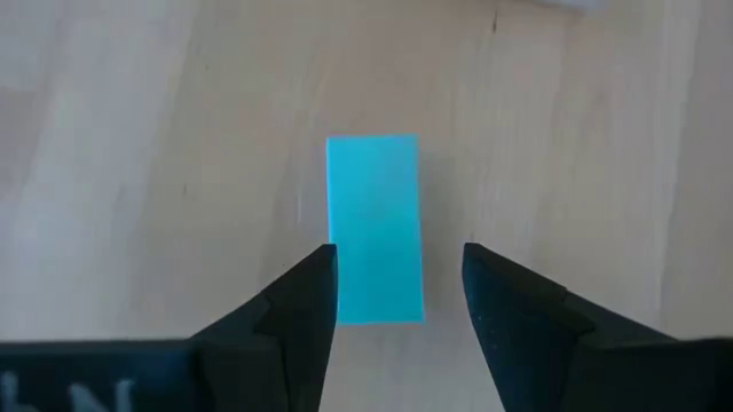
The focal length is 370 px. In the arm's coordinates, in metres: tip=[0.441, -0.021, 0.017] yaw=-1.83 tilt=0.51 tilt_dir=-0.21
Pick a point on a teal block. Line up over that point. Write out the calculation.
Teal block: at (370, 160)
Going straight down, the gripper lands at: (397, 269)
Gap right in the image ≈ -0.008 m
Gap up in the image ≈ 0.034 m
Image right, in the arm's axes = (cos(yaw), sin(yaw)) = (cos(-1.83), sin(-1.83)) = (-0.256, -0.967)
Image up, in the arm's axes = (-sin(yaw), cos(yaw)) = (0.967, -0.256)
Move = gap right × image right + gap up × image up = -0.008 × (-0.256, -0.967) + 0.034 × (0.967, -0.256) = (0.035, -0.001) m
Goal = tip + move = (0.441, -0.021) + (0.035, -0.001) = (0.476, -0.022) m
Length of the move = √(0.035² + (-0.001)²) = 0.035 m
Already lined up (within 0.02 m)? 0.035 ≥ 0.02, so no
